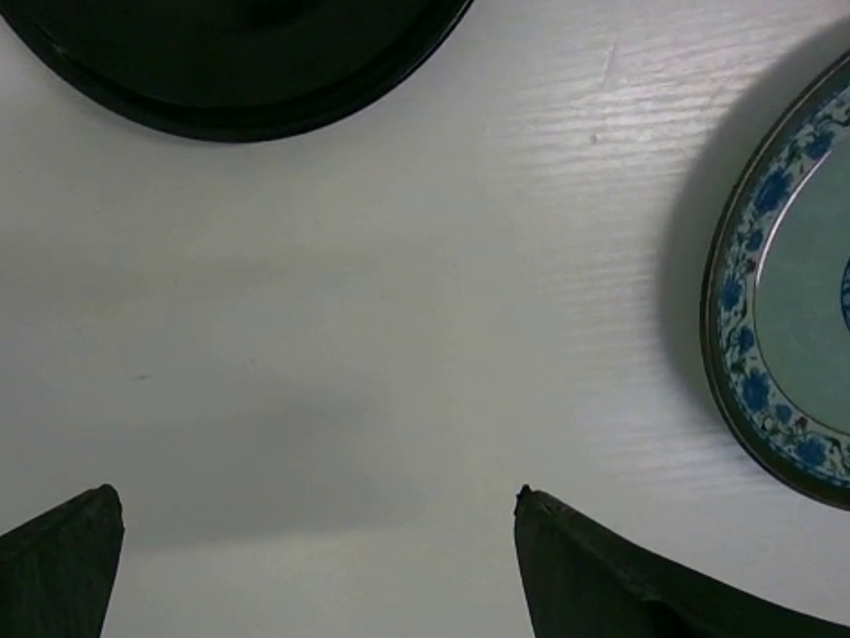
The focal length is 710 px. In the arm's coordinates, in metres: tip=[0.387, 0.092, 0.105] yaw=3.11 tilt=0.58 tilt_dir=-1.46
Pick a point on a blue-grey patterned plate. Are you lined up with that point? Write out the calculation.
Blue-grey patterned plate: pixel (814, 270)
Spot straight below the gripper: (352, 392)
Error right in the picture ≈ 0.139 m
Error up in the picture ≈ 0.040 m
Picture right, in the arm's axes = (cos(yaw), sin(yaw)) = (cos(3.11), sin(3.11)) = (-1.000, 0.032)
Picture up, in the arm's axes = (-sin(yaw), cos(yaw)) = (-0.032, -1.000)
Move = error right × picture right + error up × picture up = 0.139 × (-1.000, 0.032) + 0.040 × (-0.032, -1.000) = (-0.140, -0.036) m
New position = tip + move = (0.387, 0.092) + (-0.140, -0.036) = (0.247, 0.056) m
Distance to move = √((-0.140)² + (-0.036)²) = 0.145 m
Lined up (within 0.02 m)? 0.145 ≥ 0.02, so no
